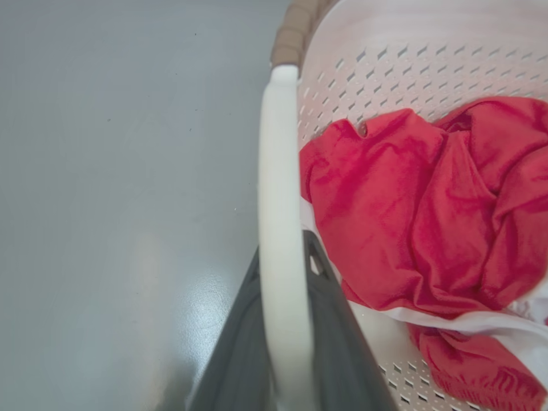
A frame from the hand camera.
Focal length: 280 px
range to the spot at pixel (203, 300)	8.4 inches
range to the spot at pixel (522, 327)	5.2 inches
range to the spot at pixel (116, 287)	8.2 inches
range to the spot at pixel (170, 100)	8.7 inches
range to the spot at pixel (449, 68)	5.9 inches
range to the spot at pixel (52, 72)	8.4 inches
